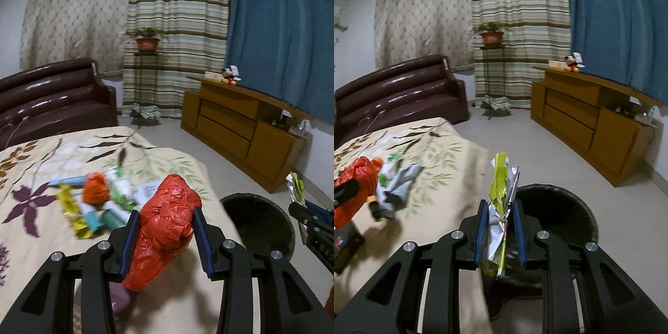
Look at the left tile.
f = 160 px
What's the range from the camera to the dark round bin at x=256, y=223?
roughly 0.42 m
Which is at a greater distance from the camera, the wooden cabinet at x=243, y=127 or the brown sofa at x=44, y=106?
the brown sofa
From the viewpoint of this shot, is the plant stand at x=146, y=53 under 1 m away?
no
